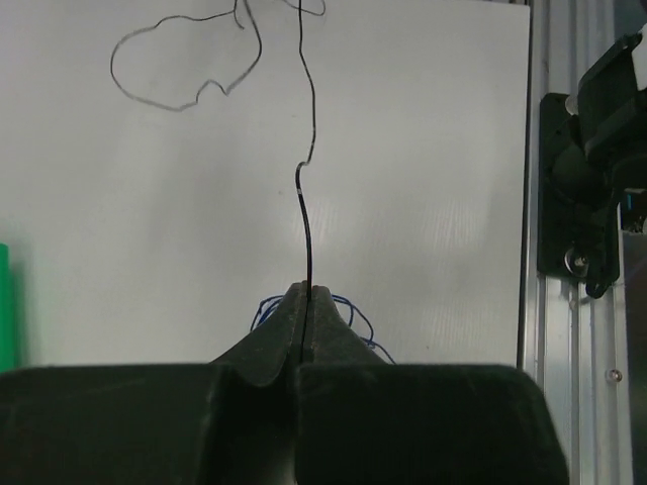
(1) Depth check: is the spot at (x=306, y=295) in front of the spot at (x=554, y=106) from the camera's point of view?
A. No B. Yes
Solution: B.
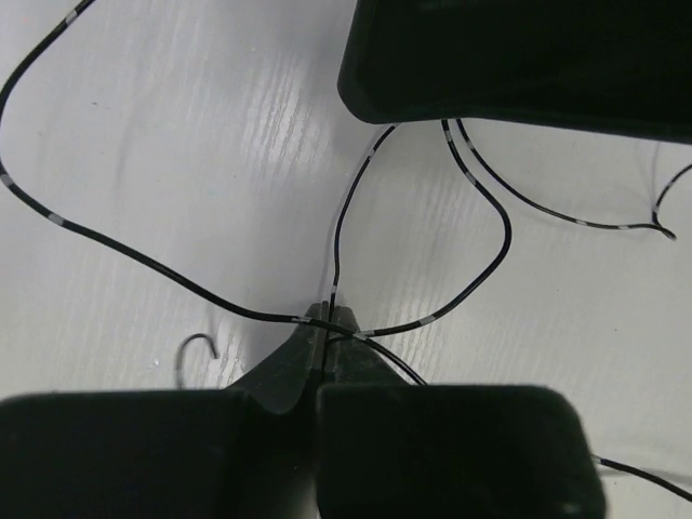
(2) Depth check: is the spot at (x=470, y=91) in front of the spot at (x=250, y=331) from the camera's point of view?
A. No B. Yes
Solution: B.
